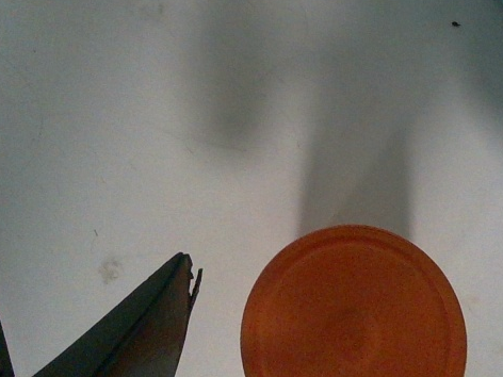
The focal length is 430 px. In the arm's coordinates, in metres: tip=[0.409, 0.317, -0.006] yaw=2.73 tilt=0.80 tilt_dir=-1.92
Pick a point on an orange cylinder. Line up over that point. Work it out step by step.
Orange cylinder: at (355, 323)
Spot straight below the gripper: (345, 256)
Gap right in the picture ~ 0.002 m
Gap up in the picture ~ -0.014 m
Picture right, in the arm's axes = (cos(yaw), sin(yaw)) = (cos(2.73), sin(2.73)) = (-0.916, 0.400)
Picture up, in the arm's axes = (-sin(yaw), cos(yaw)) = (-0.400, -0.916)
Move = gap right * picture right + gap up * picture up = 0.002 * (-0.916, 0.400) + (-0.014) * (-0.400, -0.916) = (0.004, 0.014) m
New position = tip + move = (0.409, 0.317) + (0.004, 0.014) = (0.413, 0.331) m
Length of the move = sqrt(0.004**2 + 0.014**2) = 0.015 m
Lined up before the move (within 0.02 m)? 0.015 < 0.02, so yes
